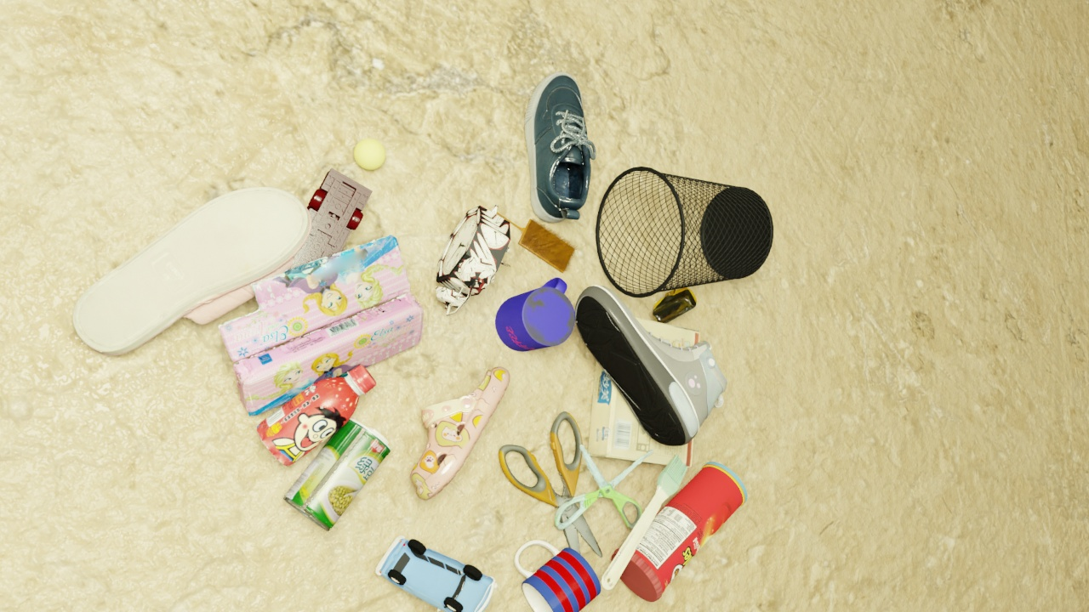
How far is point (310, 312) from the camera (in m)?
0.877
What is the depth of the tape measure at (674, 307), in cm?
119.3
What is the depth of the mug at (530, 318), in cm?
106.8
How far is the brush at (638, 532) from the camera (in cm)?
107.5
